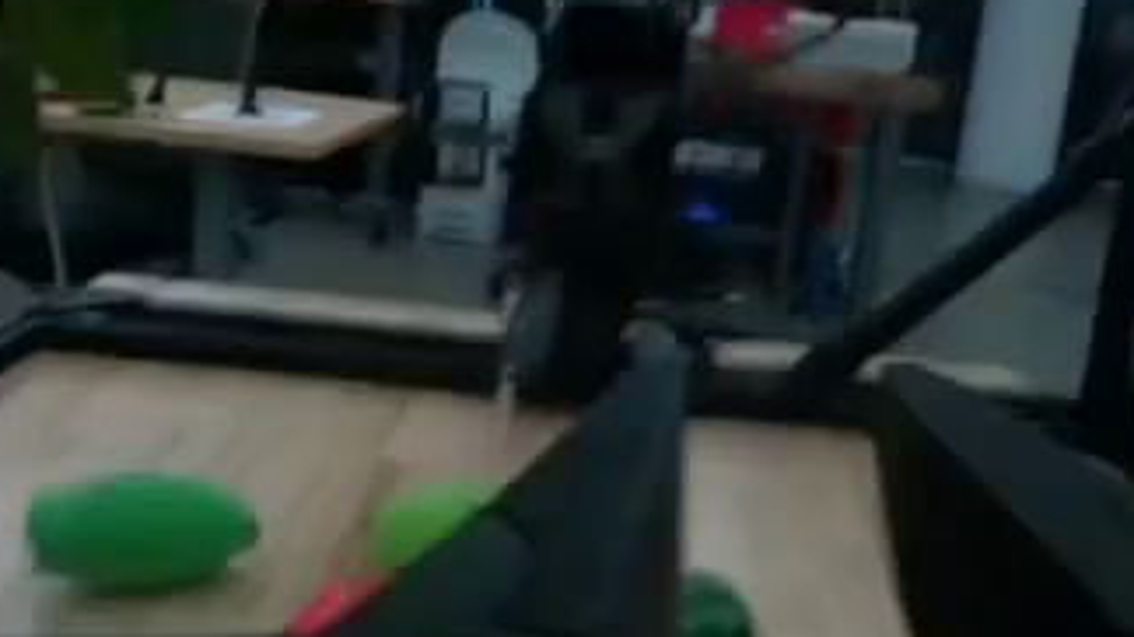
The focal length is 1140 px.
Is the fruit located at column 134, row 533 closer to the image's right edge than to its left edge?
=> no
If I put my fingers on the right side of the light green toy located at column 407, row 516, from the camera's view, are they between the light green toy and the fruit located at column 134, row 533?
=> no
